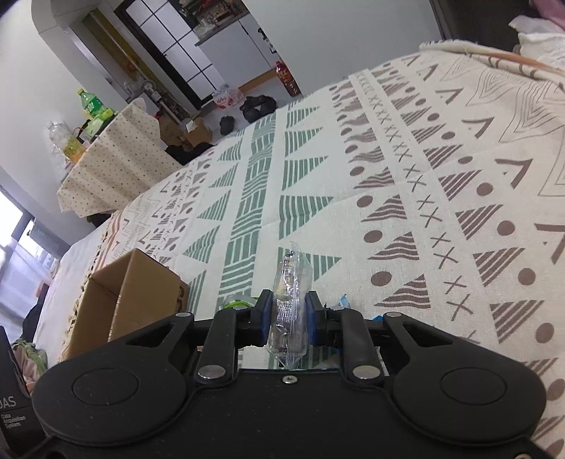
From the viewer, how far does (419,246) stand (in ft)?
0.672

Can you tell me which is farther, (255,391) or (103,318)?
(103,318)

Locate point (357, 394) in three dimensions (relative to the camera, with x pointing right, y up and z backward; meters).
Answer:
(0.015, -0.036, -0.049)

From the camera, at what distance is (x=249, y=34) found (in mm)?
1932

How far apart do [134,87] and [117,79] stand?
0.807 feet

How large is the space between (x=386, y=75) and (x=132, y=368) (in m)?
0.512

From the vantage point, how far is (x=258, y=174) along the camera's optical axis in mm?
414

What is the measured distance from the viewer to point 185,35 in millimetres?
2229

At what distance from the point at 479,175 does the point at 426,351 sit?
0.218m

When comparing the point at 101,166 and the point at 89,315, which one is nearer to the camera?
the point at 89,315

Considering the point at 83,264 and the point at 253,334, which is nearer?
the point at 253,334

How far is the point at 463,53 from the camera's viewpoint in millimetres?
306

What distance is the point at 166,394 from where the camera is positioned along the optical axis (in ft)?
0.148

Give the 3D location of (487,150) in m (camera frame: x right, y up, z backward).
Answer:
(0.205, 0.084, -0.206)

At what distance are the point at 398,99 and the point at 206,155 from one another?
450mm

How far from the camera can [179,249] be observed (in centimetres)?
40.5

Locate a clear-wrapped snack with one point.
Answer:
(291,300)

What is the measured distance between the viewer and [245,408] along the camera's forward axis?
0.045m
